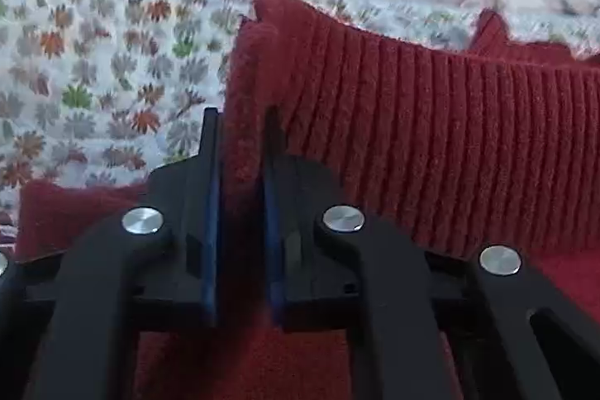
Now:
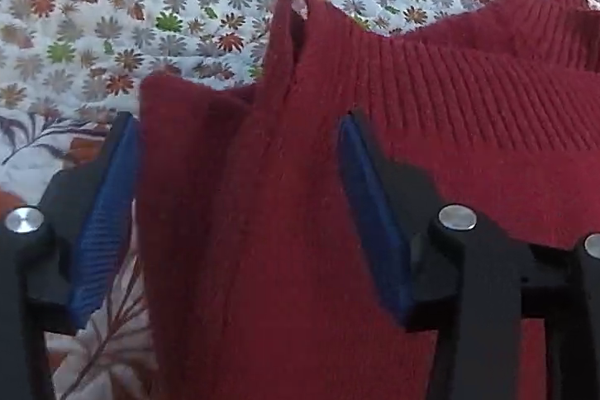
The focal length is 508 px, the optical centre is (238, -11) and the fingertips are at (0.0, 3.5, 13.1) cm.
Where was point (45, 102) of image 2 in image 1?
out of view
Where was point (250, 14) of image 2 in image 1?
[171, 85]
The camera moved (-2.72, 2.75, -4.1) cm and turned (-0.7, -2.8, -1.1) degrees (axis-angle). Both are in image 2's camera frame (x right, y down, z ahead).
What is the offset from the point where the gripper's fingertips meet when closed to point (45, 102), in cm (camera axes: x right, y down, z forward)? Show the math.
Same point in image 1: out of view, so can't triangulate
Estimated depth ~ 21.2 cm
Right of the camera ~ -8.7 cm
Down from the camera ~ 5.1 cm
From the fingertips = (right, down, depth) - fingertips = (-8.7, 5.1, 21.2) - (0.0, 3.5, 13.1) = (-8.7, 1.6, 8.1) cm
Between the fingers? no
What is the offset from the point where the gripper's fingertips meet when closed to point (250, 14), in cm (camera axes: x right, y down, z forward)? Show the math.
Same point in image 1: (171, 85)
Lens distortion: small
With the camera's turn undone = (171, 85) rotated by (0.7, 2.8, 1.1) degrees = (194, 77)
Parallax in y = 77 - 14 = 63 px
Pixels from centre = 77 - (-11) = 88 px
Depth = (focal length * move down - pixels from centre * move ahead) / parallax = (508 * 2.75 - 88 * (-4.1)) / 63 = (1397 - (-360.8)) / 63 = 1757.8 / 63 = 27.9 cm
Right of the camera = (x - centre x) * depth / focal length = (250 - 238) * 27.9 / 508 = 0.7 cm
Down from the camera = (y - centre y) * depth / focal length = (14 - (-11)) * 27.9 / 508 = 1.4 cm
From the fingertips = (right, down, depth) - fingertips = (0.7, 1.4, 27.9) - (0.0, 3.5, 13.1) = (0.7, -2.1, 14.8) cm
Between the fingers? no
